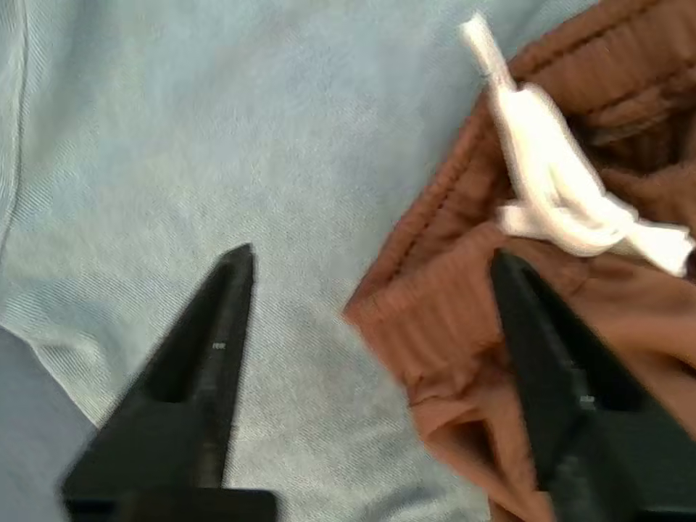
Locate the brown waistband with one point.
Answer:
(446, 304)

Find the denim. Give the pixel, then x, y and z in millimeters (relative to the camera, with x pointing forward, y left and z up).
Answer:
(157, 144), at (156, 65, 39)

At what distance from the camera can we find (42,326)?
16.9 centimetres

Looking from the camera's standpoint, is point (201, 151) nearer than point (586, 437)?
No

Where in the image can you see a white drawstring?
(555, 188)

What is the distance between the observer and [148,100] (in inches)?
5.98

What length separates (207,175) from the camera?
159mm

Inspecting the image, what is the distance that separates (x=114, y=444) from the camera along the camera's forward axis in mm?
62

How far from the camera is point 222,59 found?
15.0 centimetres

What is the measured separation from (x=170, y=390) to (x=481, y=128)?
12.8cm

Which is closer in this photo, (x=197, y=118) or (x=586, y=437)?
(x=586, y=437)

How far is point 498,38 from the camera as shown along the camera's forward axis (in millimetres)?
154

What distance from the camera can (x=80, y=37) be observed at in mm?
142

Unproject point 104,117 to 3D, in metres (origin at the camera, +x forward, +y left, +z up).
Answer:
(0.152, 0.081, 0.048)

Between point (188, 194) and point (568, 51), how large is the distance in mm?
135

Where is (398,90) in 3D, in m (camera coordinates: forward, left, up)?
(0.153, -0.016, 0.056)

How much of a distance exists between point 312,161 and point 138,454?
114mm

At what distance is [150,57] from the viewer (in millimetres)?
148

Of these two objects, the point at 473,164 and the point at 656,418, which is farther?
the point at 473,164

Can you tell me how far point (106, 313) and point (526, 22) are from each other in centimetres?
17.6
